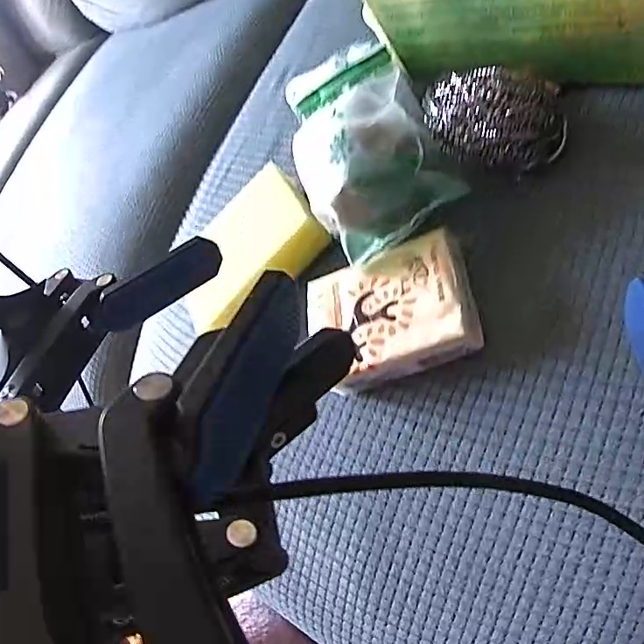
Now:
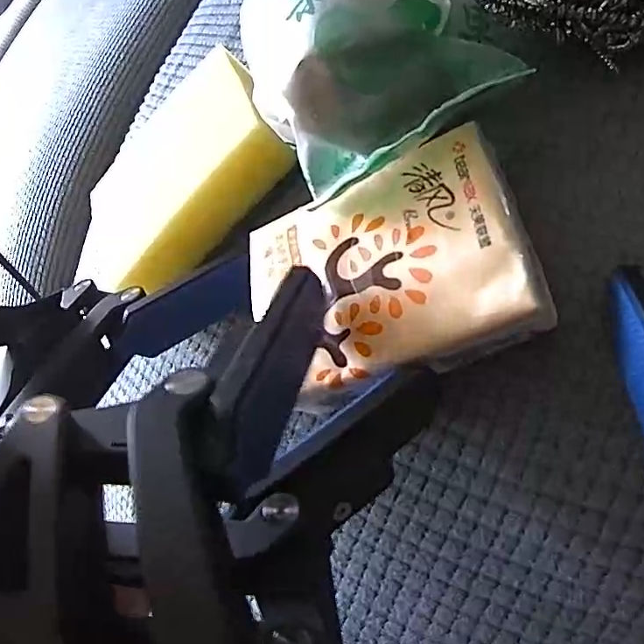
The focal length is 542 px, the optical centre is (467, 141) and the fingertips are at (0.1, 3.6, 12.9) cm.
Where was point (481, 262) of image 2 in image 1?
[439, 309]
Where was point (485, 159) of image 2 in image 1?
[446, 250]
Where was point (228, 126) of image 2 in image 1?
[287, 221]
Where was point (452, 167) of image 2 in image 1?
[428, 254]
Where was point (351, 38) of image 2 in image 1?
[368, 174]
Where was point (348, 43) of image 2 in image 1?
[367, 177]
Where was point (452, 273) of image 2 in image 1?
[423, 314]
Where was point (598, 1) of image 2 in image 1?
[505, 145]
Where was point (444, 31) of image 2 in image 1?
[420, 167]
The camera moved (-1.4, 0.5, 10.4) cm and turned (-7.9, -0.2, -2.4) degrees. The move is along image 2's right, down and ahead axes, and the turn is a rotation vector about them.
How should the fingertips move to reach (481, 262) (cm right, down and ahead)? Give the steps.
Match in image 1: (439, 309)
Lens distortion: too large to triangulate
Depth ≈ 11.6 cm
Right of the camera = (x − centre x) × depth ÷ focal length = (481 − 467) × 11.6 ÷ 542 = 0.3 cm
Down from the camera = (y − centre y) × depth ÷ focal length = (262 − 141) × 11.6 ÷ 542 = 2.6 cm
Offset = (right, down, depth) − fingertips = (0.3, 2.6, 11.6) − (0.1, 3.6, 12.9) = (0.2, -1.0, -1.3) cm
Between the fingers? maybe
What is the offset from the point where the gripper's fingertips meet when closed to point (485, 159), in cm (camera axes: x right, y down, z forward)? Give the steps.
Match in image 1: (446, 250)
Lens distortion: small
With the camera's turn undone = (446, 250) rotated by (7.9, 0.2, 2.4) degrees = (445, 173)
Shift in x = 445 − 485 = -40 px
Pixels from centre = 445 − 467 = -22 px
Depth = (focal length × move right − pixels from centre × move ahead) ÷ shift = (542 × (-1.4) − (-22) × 10.4) ÷ (-40) = (-758.8 − (-228.8)) ÷ (-40) = -530 ÷ (-40) = 13.2 cm
Right of the camera = (x − centre x) × depth ÷ focal length = (485 − 467) × 13.2 ÷ 542 = 0.4 cm
Down from the camera = (y − centre y) × depth ÷ focal length = (159 − 141) × 13.2 ÷ 542 = 0.4 cm
Offset = (right, down, depth) − fingertips = (0.4, 0.4, 13.2) − (0.1, 3.6, 12.9) = (0.3, -3.2, 0.3) cm
Between the fingers? no
